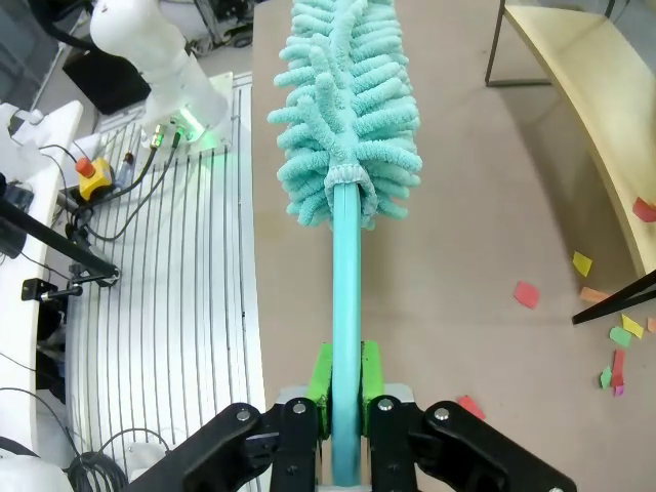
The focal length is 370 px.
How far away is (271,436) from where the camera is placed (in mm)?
96

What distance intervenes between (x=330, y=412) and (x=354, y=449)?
1.5 centimetres

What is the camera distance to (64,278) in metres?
0.659

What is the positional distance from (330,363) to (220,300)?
52.5 cm

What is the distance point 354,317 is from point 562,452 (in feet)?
1.337

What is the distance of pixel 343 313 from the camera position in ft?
0.401

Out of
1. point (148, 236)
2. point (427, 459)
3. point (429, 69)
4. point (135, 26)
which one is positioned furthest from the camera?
point (148, 236)

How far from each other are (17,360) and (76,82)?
1.756 meters

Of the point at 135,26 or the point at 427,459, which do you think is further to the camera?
the point at 135,26

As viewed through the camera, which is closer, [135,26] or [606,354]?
[606,354]

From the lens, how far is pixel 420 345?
411mm

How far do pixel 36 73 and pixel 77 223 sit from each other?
2.636 m

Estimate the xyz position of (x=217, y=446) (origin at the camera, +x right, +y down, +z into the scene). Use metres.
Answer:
(-0.028, 0.050, 0.085)

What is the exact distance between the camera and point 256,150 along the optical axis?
1.805 ft

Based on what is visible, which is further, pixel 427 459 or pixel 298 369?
pixel 298 369

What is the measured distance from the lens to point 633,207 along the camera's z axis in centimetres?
26.1

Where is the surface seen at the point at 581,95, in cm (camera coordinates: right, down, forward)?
(28.6, -17.8, 31.4)

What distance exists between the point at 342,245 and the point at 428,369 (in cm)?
32.5

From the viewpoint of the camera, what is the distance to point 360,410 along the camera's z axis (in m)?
0.115

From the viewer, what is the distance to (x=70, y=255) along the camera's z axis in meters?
0.459

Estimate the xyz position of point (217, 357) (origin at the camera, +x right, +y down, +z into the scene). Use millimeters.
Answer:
(-179, 170, 586)

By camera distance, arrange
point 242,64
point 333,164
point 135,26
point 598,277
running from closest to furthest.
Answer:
point 333,164, point 598,277, point 135,26, point 242,64

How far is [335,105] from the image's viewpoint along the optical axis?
0.456 feet
